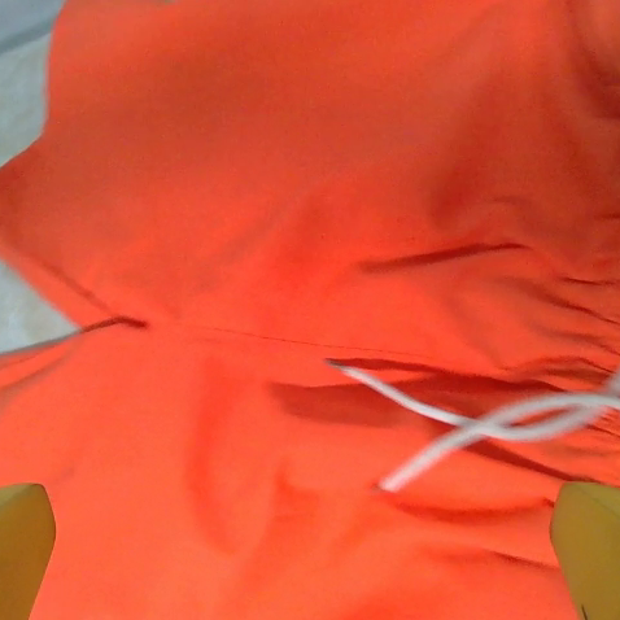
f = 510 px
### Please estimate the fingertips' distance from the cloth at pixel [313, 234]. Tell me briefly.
Around 22.0 centimeters to the cloth at pixel [313, 234].

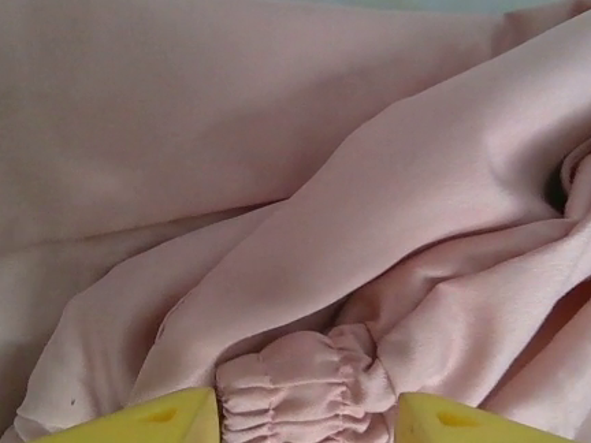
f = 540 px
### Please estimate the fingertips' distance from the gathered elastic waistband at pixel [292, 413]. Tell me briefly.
Around 3.0 centimeters to the gathered elastic waistband at pixel [292, 413].

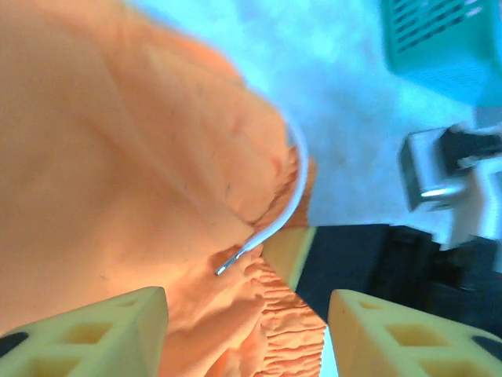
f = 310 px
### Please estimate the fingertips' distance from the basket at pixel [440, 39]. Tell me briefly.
Around 31.3 centimeters to the basket at pixel [440, 39].

